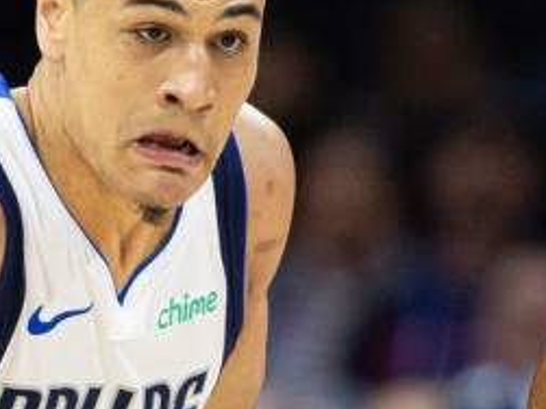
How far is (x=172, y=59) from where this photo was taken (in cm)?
894

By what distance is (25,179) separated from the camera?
9174 mm

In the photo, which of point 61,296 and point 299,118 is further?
point 299,118

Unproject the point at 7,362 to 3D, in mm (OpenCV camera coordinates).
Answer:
(-421, 250, 9006)

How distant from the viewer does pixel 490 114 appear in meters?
20.3

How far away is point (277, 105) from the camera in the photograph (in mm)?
21389

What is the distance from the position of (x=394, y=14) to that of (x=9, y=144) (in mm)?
12574

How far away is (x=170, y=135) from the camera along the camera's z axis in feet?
29.6

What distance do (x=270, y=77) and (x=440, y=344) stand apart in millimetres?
2215

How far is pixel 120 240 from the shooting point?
9473 millimetres

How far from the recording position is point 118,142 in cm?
907

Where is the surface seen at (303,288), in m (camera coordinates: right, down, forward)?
(0.11, 0.30, 20.40)

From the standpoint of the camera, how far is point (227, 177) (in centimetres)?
1001

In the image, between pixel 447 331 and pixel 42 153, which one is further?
pixel 447 331

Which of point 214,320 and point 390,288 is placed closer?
point 214,320

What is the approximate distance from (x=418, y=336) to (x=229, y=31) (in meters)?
10.6

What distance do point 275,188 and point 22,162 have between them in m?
1.08

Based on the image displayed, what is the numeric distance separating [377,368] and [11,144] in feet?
34.7

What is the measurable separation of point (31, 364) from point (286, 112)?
12.3 meters

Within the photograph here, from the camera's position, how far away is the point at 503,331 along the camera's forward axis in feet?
60.7

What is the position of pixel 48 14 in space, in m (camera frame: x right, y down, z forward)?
(-0.37, -0.31, 9.28)
